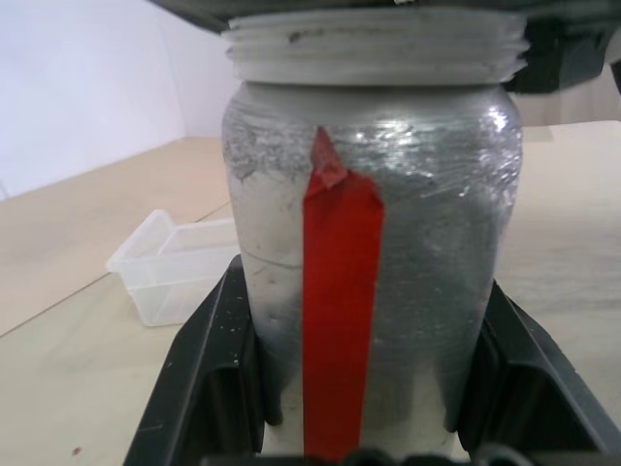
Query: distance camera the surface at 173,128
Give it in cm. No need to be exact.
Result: 78
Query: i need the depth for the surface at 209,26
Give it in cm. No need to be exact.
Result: 6
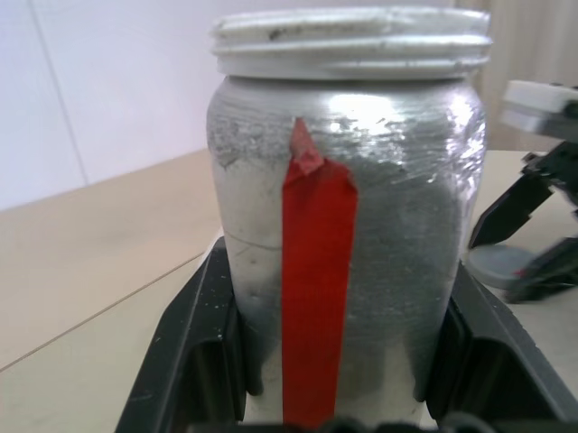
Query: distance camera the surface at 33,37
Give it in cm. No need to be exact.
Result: 51
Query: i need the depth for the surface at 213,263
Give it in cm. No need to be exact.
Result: 7
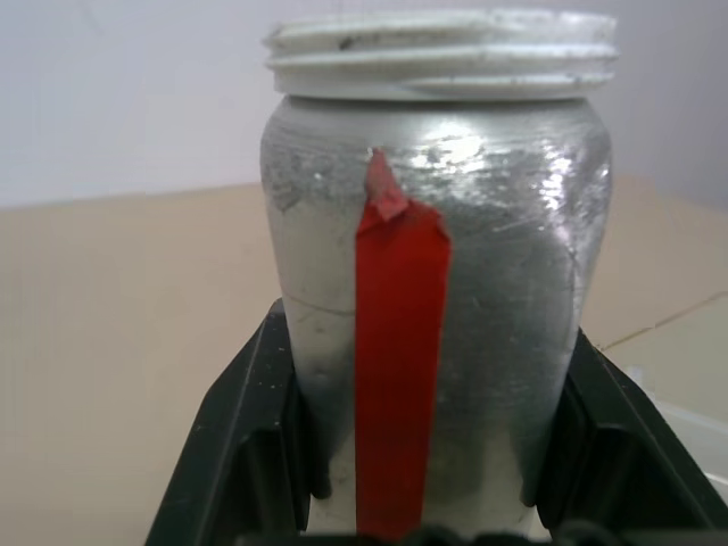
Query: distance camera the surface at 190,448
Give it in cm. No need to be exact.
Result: 6
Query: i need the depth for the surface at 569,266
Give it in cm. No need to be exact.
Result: 5
